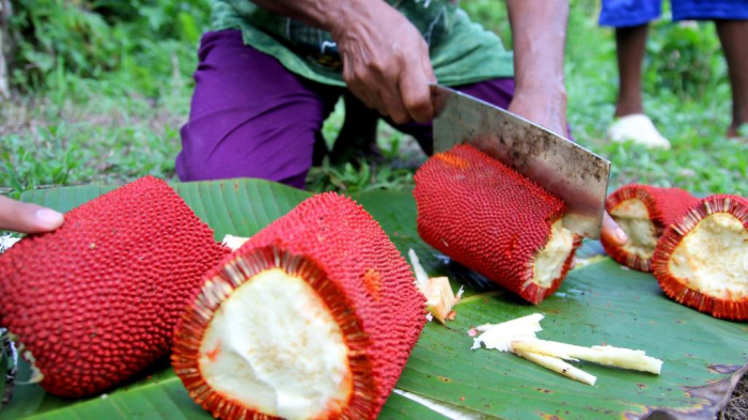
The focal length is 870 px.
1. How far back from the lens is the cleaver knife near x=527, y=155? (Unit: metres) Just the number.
0.86
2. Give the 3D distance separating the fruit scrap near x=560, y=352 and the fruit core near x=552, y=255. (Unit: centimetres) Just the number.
14
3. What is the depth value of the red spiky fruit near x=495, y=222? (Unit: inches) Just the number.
33
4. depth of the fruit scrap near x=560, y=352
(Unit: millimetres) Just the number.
736
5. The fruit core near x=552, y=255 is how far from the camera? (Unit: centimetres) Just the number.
85
